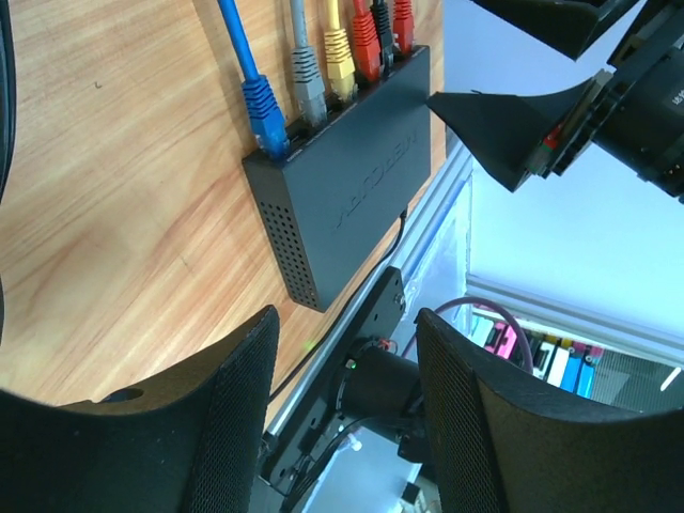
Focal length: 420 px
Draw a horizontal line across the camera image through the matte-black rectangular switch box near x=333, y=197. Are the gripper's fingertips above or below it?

below

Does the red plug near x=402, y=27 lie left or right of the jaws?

right

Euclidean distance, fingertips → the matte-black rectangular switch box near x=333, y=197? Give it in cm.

9.2 cm

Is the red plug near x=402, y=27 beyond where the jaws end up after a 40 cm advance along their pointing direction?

no

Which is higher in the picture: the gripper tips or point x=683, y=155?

point x=683, y=155

